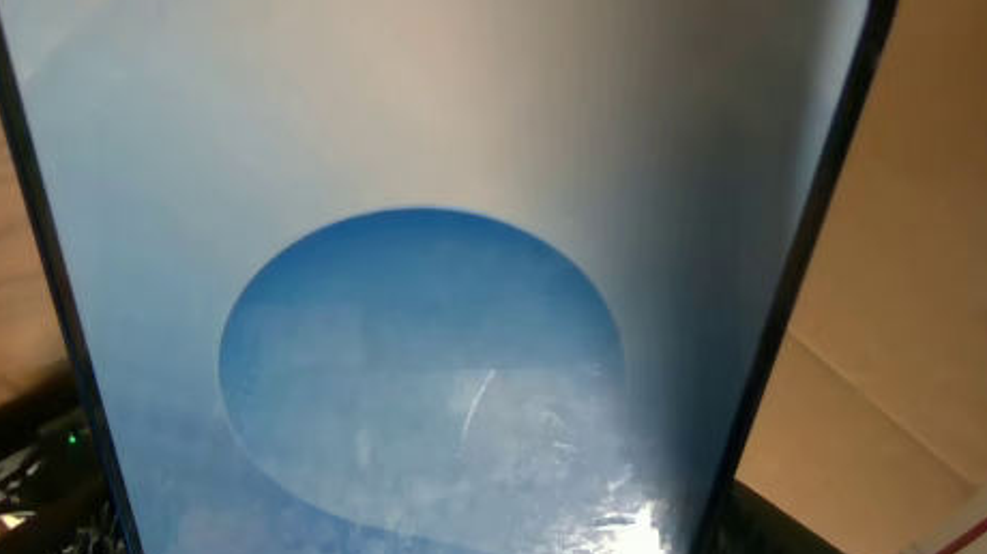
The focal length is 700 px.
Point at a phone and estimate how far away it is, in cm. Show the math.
Location: (430, 123)
Endpoints: (46, 266), (803, 266)
Apparent size = 803 - 46 = 757 px
Real size: about 7.6 cm
Depth = focal length * real size / apparent size = 700 * 7.6 / 757 = 7.0 cm
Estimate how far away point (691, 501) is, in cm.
8.2
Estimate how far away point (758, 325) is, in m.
0.072
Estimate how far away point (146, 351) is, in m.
0.075
